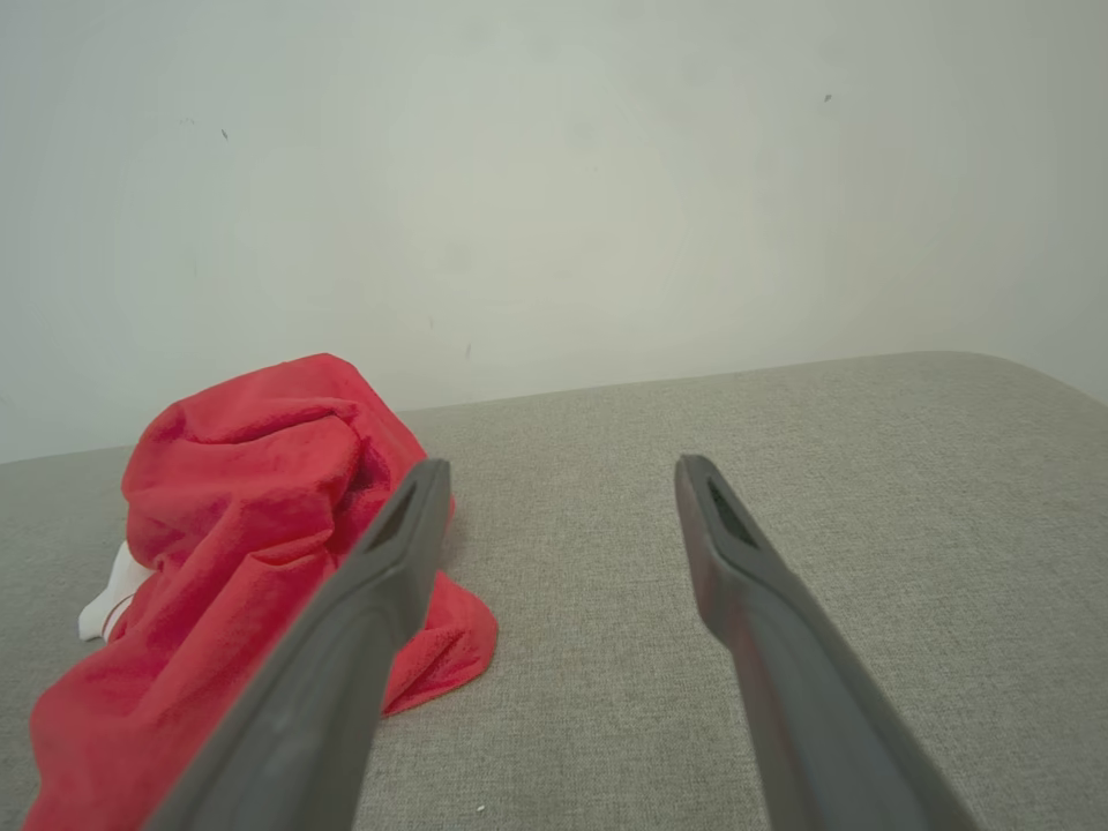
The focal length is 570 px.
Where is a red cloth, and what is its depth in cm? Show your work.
Location: (271, 459)
Edges: (38, 765), (345, 364)
Span in the image = √((345 - 38)² + (765 - 364)²) = 505 px
Actual span ≈ 21.2 cm
Distance = focal length × actual span / span in the image = 570 × 21.2 / 505 = 23.9 cm
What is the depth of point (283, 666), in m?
0.067
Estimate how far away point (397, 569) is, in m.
0.083
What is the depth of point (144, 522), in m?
0.244
